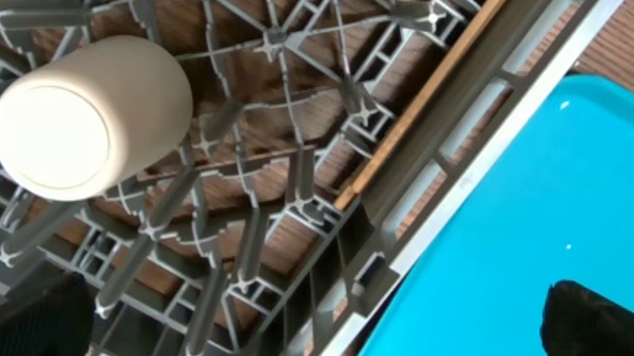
the cup at pixel [87, 116] depth along approach from fingertips: 4.1 in
the cup at pixel [87, 116] side relative to gripper (left/right): Left
